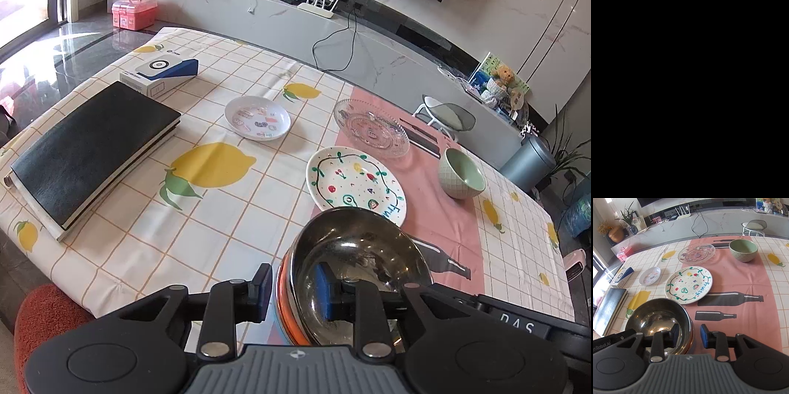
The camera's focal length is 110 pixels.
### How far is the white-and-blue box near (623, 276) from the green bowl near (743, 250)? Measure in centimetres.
Approximately 50.9 cm.

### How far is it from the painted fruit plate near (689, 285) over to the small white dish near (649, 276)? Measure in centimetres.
Approximately 18.6 cm.

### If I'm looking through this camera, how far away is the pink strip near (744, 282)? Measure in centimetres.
Approximately 28.8 cm.

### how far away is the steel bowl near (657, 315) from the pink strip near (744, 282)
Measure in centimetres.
Approximately 24.1 cm.

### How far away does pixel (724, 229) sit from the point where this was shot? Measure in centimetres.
Approximately 123.8 cm.

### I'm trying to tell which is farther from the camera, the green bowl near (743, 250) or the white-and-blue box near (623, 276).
The white-and-blue box.

